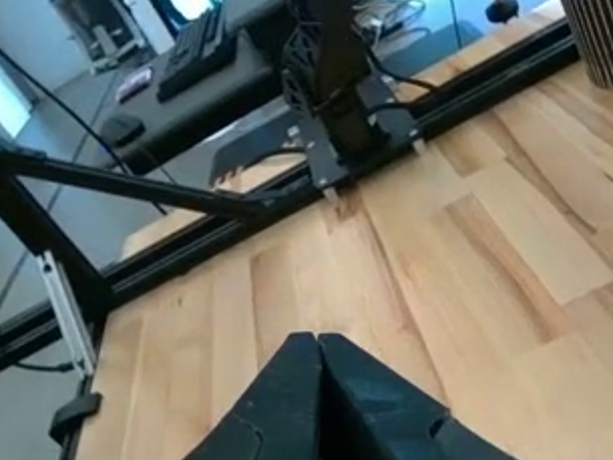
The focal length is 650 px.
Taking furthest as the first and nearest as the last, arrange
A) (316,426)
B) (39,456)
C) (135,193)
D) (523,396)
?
(135,193) → (39,456) → (523,396) → (316,426)

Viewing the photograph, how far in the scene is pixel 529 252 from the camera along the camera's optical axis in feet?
1.670

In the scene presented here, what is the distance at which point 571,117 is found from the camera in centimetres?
62.3

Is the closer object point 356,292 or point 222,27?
point 356,292

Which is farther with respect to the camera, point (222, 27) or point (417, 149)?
point (222, 27)

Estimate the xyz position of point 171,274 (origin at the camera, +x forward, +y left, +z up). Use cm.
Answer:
(76.1, 15.9, -5.2)

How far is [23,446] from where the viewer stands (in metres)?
0.644

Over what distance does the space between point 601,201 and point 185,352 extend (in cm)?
38.6

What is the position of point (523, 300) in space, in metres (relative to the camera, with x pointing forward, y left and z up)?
(0.471, -0.152, -0.050)

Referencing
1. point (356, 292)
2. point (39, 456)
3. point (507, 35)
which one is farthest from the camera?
point (507, 35)

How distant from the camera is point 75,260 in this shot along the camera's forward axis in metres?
0.739

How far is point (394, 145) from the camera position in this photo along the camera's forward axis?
2.334 ft

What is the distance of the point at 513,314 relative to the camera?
0.466 meters

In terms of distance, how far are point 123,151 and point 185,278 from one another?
0.378 meters

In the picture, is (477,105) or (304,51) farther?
(477,105)

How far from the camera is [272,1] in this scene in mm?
1072

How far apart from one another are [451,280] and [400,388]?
17.88 inches

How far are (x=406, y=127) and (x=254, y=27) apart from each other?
0.473 m

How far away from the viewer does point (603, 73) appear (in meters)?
0.619

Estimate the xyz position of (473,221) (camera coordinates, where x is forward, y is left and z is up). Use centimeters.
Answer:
(57.1, -14.1, 0.7)

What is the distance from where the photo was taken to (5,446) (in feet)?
2.165

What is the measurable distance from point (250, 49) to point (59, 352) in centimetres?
61.3

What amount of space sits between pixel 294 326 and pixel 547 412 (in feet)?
0.788
